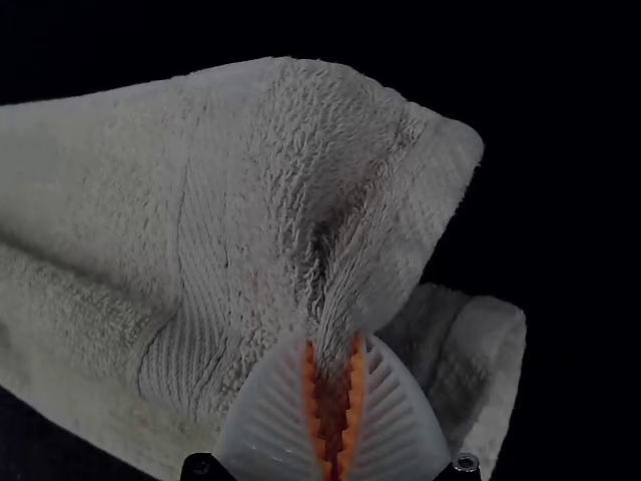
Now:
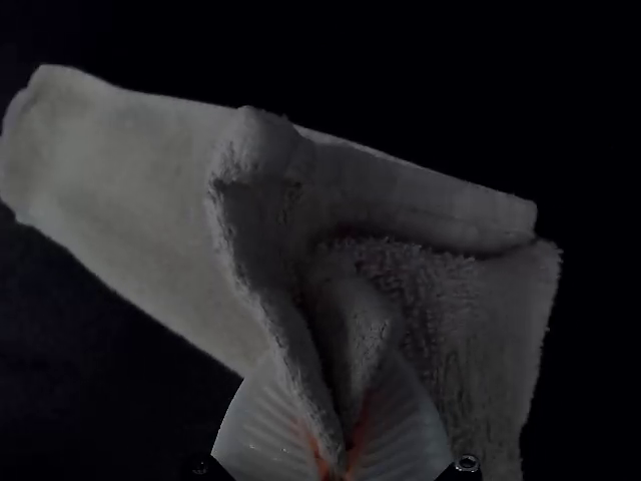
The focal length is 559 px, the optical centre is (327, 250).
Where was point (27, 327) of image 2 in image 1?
out of view
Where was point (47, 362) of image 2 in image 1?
out of view
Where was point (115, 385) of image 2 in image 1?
out of view
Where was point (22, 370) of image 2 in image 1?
out of view
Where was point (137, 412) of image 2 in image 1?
out of view
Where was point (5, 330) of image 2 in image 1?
out of view
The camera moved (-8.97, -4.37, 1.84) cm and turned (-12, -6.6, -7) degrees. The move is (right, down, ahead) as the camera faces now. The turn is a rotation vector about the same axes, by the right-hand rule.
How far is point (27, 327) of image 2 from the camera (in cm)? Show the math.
Same point in image 1: out of view, so can't triangulate
Estimated depth: about 31.3 cm
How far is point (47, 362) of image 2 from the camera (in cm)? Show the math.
Same point in image 1: out of view, so can't triangulate
Estimated depth: about 30.0 cm
